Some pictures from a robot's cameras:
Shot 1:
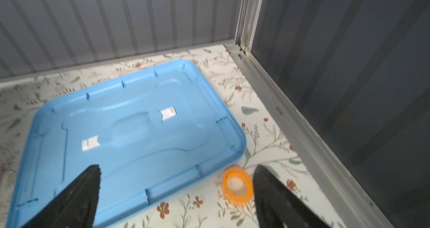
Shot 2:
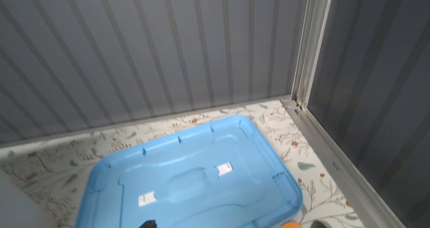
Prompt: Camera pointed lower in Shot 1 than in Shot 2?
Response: yes

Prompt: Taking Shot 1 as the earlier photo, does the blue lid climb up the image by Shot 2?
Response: no

